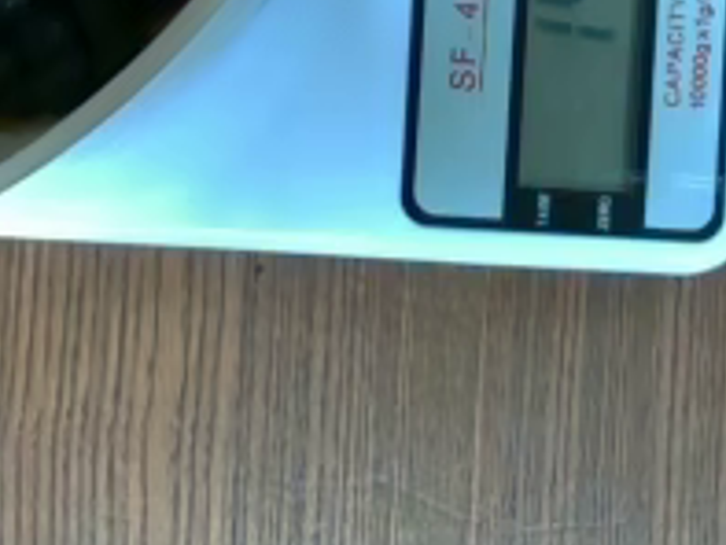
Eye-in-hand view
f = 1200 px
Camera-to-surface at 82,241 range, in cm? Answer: About 20.3 centimeters from the camera.
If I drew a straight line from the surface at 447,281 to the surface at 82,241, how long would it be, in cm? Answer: About 6.4 centimeters, straight-line.
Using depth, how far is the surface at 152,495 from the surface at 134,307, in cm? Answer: About 3.5 centimeters apart.
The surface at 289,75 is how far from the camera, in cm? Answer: It's about 19.7 centimeters away.
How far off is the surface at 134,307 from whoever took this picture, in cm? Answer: 22.3 centimeters.
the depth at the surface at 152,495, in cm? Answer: 22.5 centimeters, roughly.
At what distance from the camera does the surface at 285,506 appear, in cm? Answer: Depth: 22.3 centimeters.
